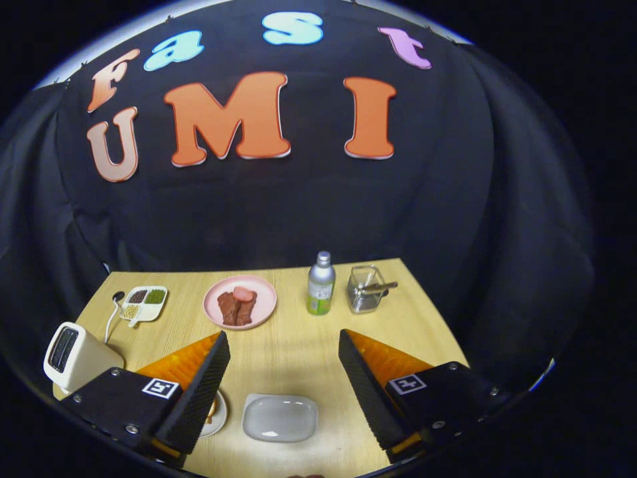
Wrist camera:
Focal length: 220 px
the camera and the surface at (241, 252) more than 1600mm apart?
no
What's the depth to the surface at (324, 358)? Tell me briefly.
Close to 406mm.
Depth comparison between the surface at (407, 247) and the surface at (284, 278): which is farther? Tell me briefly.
The farther one is the surface at (407, 247).
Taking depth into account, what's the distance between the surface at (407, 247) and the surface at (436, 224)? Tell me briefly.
Approximately 163mm.
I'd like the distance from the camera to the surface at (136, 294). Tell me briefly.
Looks like 502mm.
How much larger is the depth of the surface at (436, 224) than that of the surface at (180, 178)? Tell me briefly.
by 170mm
